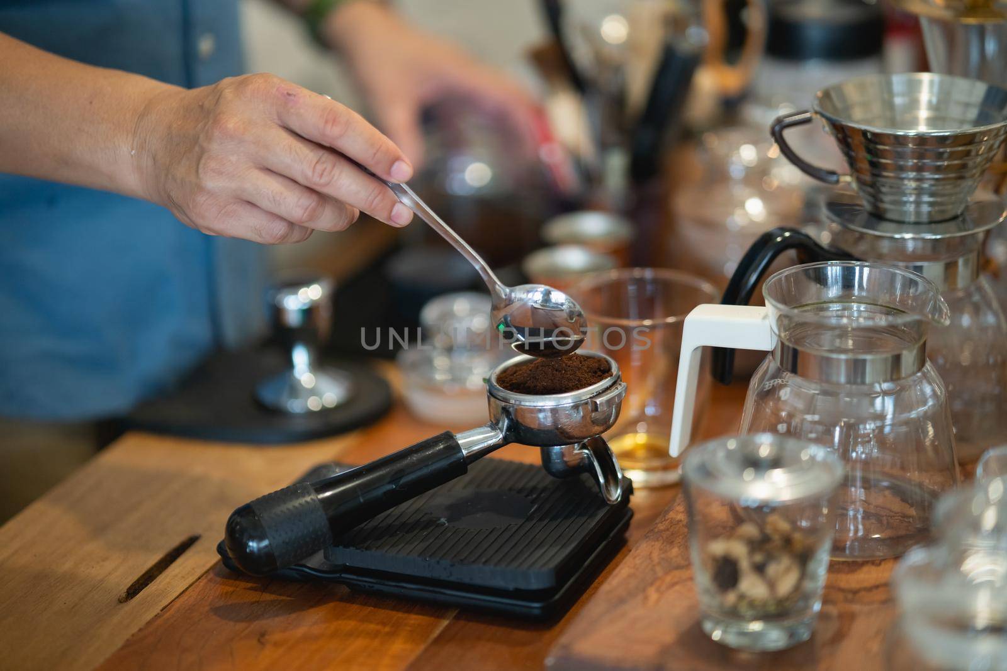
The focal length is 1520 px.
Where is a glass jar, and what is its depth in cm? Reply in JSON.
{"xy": [759, 536], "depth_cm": 62.5}
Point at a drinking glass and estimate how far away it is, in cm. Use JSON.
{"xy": [644, 358], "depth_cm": 84.0}
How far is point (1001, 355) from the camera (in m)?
0.788
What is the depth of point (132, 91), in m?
0.780
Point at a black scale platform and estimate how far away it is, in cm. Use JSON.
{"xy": [481, 543], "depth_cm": 71.0}
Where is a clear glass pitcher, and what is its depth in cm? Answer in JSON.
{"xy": [844, 388], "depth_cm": 67.9}
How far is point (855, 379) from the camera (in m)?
0.668
